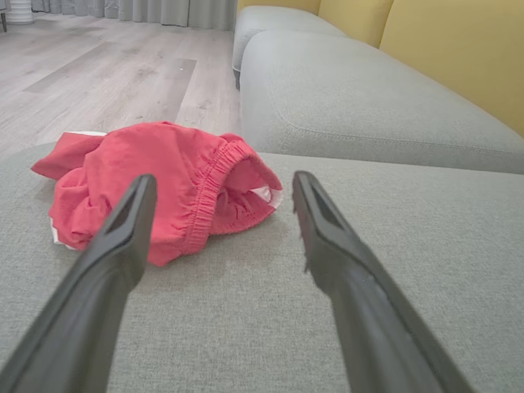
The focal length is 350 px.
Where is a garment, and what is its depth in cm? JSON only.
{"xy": [220, 189], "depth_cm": 30.0}
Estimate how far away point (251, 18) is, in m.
2.083
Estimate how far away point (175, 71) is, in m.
2.112
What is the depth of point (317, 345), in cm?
22.4
